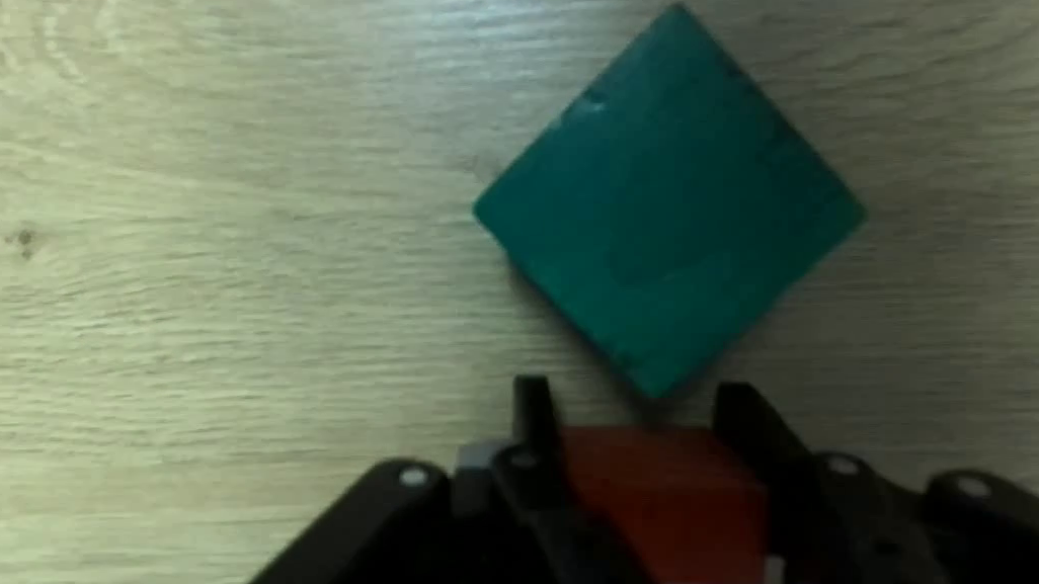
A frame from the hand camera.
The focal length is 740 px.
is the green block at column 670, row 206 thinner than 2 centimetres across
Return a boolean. false
